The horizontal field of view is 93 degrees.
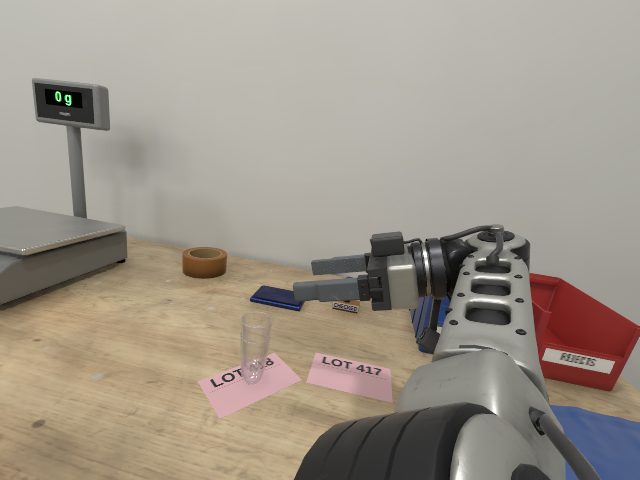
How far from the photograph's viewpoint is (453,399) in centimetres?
14.4

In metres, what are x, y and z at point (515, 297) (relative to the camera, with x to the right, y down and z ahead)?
(0.143, 0.042, 0.223)

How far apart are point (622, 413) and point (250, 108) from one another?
974 millimetres

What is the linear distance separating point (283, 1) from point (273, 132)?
308 millimetres

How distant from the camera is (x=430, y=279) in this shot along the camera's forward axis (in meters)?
0.33

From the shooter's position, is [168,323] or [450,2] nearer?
[168,323]

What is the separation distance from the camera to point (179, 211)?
0.94 meters

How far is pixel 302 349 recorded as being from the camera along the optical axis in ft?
1.74

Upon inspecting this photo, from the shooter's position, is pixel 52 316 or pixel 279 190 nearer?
pixel 52 316

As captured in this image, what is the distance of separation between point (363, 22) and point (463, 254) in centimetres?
67.9

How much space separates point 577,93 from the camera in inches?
27.24

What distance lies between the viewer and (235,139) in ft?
2.80

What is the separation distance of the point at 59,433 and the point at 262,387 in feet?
0.74

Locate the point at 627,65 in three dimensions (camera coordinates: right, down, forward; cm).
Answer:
(66.9, -37.9, 66.5)

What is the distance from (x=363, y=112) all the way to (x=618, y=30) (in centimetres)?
55.6

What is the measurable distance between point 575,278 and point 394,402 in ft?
2.17

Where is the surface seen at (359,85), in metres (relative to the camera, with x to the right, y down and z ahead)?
(0.099, -0.388, 0.767)

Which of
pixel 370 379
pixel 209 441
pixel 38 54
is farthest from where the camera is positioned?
pixel 38 54

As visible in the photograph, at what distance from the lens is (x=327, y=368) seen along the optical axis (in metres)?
0.49

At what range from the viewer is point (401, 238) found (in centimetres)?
33.6

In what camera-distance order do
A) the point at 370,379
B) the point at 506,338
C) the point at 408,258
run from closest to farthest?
the point at 506,338 < the point at 408,258 < the point at 370,379

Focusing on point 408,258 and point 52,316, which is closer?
point 408,258

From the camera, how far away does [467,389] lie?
143mm
